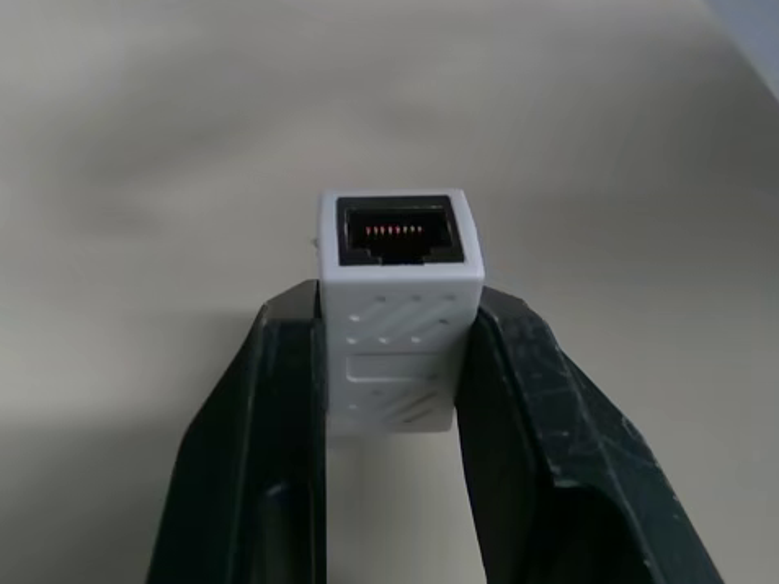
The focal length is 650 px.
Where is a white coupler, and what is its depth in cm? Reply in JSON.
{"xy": [396, 304], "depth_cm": 8.2}
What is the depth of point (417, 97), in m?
0.169
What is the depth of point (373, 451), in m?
0.099
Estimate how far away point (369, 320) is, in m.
0.084
